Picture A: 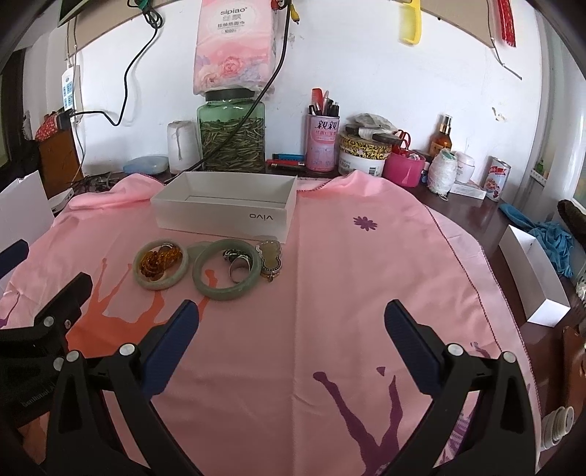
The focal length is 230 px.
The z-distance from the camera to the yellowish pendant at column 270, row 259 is 0.228 m.
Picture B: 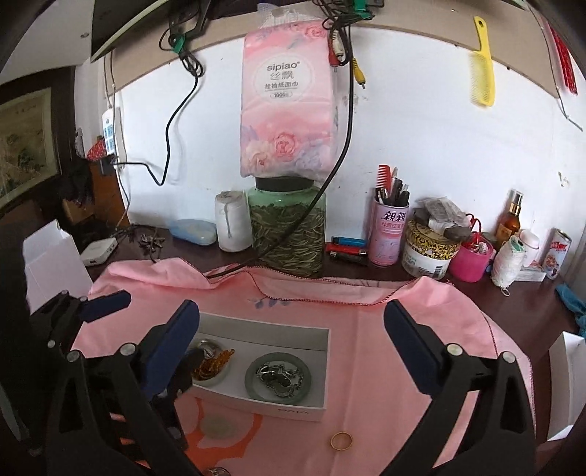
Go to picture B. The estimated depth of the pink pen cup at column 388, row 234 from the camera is 0.357 m.
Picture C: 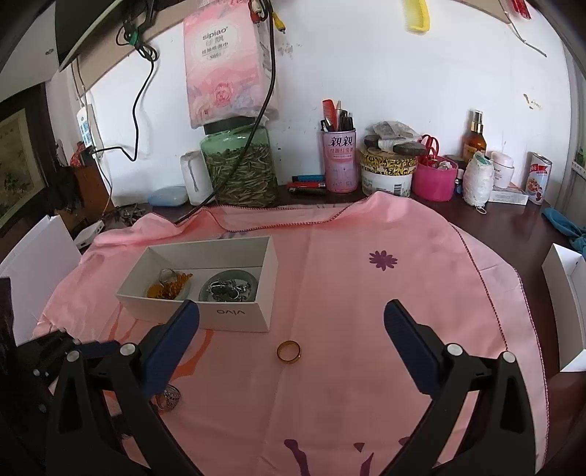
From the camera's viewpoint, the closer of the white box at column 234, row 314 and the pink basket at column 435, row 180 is the white box.
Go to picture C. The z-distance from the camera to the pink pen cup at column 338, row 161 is 0.370 m.
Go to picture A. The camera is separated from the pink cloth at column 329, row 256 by 0.248 m.
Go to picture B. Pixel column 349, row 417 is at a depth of 0.168 m.
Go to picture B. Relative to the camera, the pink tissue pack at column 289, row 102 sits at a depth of 0.255 m.
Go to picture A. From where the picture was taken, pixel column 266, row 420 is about 0.115 m away.
